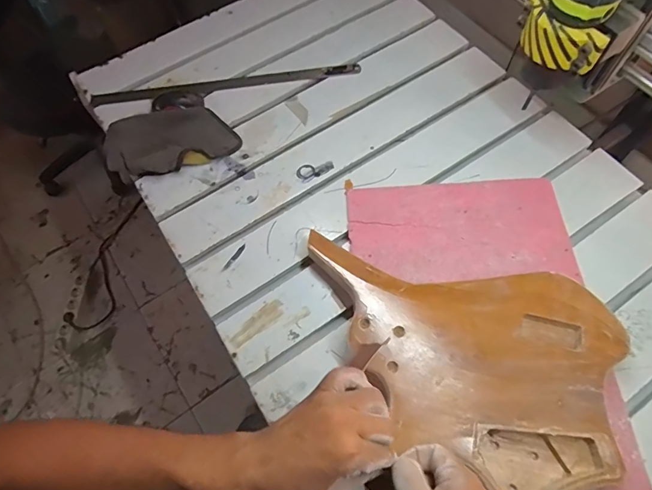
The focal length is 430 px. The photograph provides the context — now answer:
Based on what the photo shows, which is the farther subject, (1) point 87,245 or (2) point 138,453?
(1) point 87,245

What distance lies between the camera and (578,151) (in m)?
0.73

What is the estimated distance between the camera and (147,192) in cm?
73.1

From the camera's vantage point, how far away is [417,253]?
64.7cm

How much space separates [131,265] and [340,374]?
1405 millimetres

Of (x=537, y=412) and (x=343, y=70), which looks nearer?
(x=537, y=412)

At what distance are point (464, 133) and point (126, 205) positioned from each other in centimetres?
140.3

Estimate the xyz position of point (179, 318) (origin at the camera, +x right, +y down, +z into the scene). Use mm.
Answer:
(-503, 251, 1476)

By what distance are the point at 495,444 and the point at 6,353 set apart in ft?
5.11

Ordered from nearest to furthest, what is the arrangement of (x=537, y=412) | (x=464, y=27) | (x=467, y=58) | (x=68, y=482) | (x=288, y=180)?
(x=68, y=482) → (x=537, y=412) → (x=288, y=180) → (x=467, y=58) → (x=464, y=27)

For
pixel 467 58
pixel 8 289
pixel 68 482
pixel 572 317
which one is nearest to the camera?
pixel 68 482

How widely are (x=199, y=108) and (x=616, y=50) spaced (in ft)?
2.16

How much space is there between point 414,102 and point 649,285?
478mm

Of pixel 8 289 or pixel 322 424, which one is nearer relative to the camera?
pixel 322 424

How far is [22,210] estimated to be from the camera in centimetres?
175.3

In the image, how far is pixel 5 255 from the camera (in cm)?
165.0

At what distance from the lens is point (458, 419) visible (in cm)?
50.6

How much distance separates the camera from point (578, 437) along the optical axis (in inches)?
20.10

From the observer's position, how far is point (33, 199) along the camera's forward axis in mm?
1712

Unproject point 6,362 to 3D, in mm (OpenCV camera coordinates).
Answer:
(-1049, 386, 1424)

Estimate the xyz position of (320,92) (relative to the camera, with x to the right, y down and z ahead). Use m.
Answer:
(-0.010, -0.292, 0.808)

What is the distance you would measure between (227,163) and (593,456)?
669 mm

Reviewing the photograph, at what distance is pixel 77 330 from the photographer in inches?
57.31
